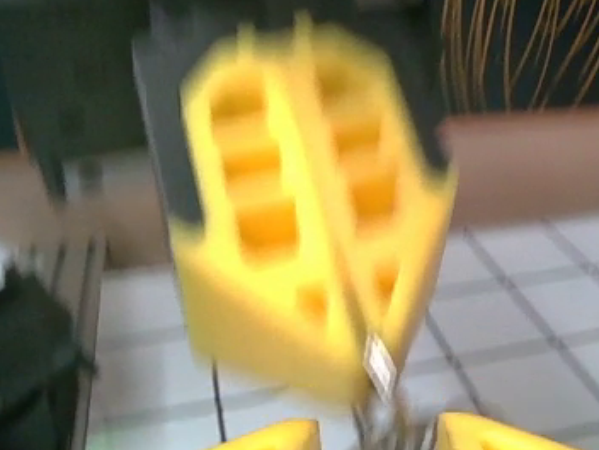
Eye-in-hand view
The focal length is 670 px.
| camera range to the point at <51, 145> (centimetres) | 15.1 |
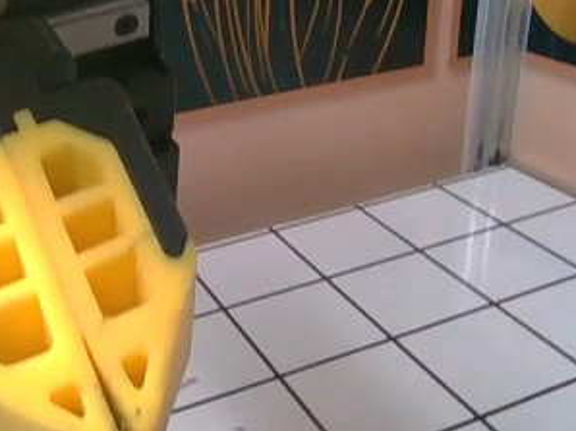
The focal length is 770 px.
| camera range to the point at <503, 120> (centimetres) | 94.5 |
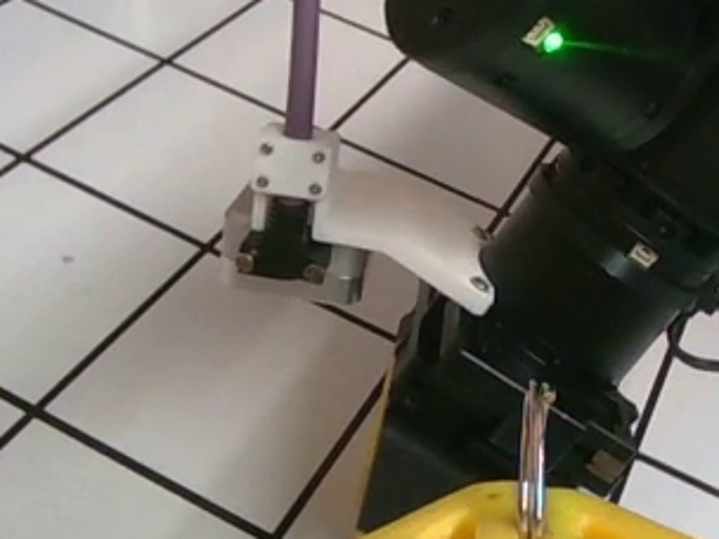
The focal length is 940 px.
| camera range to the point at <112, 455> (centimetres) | 35.1 |
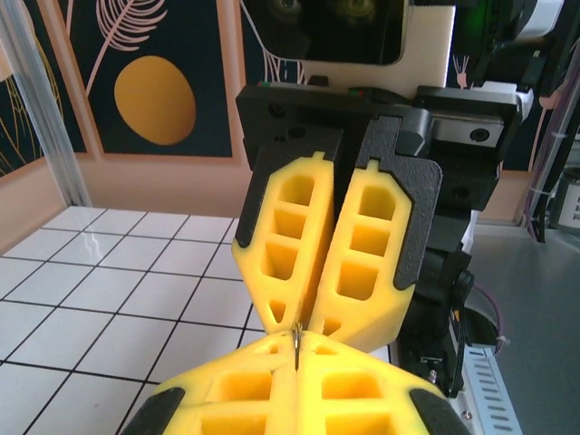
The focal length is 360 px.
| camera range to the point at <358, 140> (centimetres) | 12.8 |
